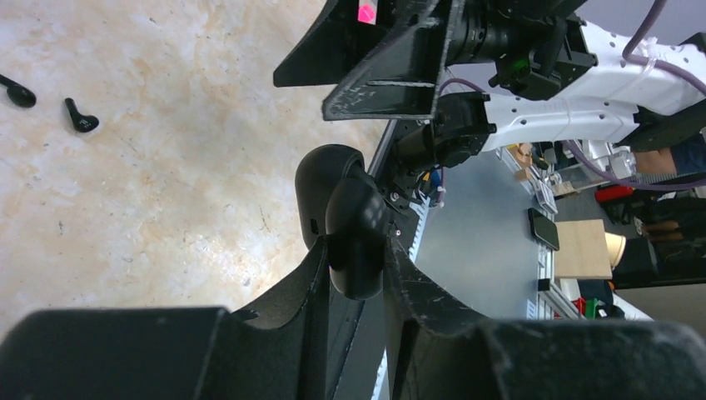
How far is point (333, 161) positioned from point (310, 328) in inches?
2.91

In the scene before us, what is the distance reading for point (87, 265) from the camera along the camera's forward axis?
275 mm

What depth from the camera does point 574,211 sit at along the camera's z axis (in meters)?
3.75

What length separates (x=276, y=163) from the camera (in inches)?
16.49

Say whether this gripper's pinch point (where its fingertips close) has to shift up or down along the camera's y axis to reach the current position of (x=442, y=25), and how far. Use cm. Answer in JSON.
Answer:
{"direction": "up", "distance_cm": 12.9}

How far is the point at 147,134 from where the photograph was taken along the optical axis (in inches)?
12.98

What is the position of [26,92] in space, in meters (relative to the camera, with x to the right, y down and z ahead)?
(-0.251, -0.081, 0.269)

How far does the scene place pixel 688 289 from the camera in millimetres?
3397

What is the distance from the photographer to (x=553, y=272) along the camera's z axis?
0.88 meters

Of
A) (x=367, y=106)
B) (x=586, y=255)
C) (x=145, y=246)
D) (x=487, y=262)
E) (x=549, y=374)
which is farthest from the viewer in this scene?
(x=586, y=255)

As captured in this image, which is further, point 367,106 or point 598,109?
point 598,109

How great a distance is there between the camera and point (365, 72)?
226 mm

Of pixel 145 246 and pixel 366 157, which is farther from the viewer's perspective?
pixel 366 157

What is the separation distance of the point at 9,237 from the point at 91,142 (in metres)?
0.09

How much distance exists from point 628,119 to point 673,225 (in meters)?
5.01

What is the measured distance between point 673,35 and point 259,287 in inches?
27.50

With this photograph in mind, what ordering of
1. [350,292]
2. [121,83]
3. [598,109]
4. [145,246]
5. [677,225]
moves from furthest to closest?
[677,225] → [598,109] → [121,83] → [145,246] → [350,292]

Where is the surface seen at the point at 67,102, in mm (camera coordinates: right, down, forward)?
(-236, -79, 289)

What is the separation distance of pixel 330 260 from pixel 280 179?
11.56 inches

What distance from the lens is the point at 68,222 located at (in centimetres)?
27.4

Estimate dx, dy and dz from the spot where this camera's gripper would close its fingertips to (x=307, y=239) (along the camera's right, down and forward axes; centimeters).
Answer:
(-2.2, -0.2, 0.6)

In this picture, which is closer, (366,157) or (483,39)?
(483,39)

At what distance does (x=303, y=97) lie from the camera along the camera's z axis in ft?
1.56

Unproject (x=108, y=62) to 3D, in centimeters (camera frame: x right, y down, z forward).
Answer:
(-22.7, -12.4, 32.3)

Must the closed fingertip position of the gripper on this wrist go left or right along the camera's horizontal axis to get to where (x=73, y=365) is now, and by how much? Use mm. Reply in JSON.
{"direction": "left", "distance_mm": 24}

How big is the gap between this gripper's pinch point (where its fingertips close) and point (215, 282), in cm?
23.8

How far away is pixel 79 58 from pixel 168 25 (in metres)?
0.10
